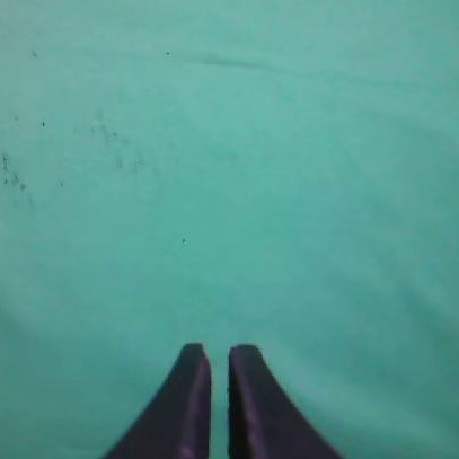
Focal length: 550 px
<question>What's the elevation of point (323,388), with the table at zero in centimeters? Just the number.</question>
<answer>0.0</answer>
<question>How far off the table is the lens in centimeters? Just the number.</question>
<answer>28.8</answer>
